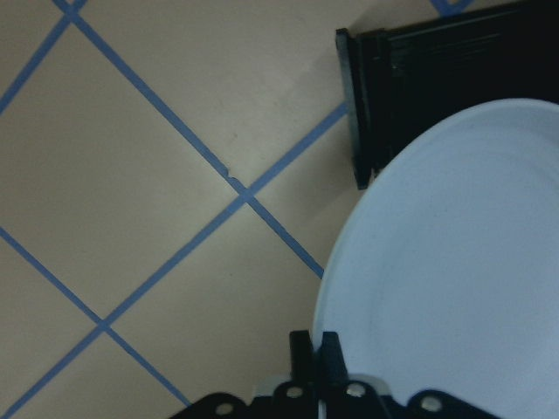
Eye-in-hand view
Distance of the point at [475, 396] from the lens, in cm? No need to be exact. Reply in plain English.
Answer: The distance from the camera to the point at [475, 396] is 22 cm.
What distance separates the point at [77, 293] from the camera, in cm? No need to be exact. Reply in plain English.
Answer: The point at [77, 293] appears at a camera distance of 43 cm.
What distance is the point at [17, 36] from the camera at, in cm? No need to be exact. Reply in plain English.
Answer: Along the camera's viewing axis, the point at [17, 36] is 35 cm out.
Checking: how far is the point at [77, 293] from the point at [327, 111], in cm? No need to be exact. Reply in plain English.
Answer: In the real scene, the point at [77, 293] and the point at [327, 111] are separated by 32 cm, point to point.
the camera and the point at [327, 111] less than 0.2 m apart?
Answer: no
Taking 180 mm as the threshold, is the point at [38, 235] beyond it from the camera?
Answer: yes
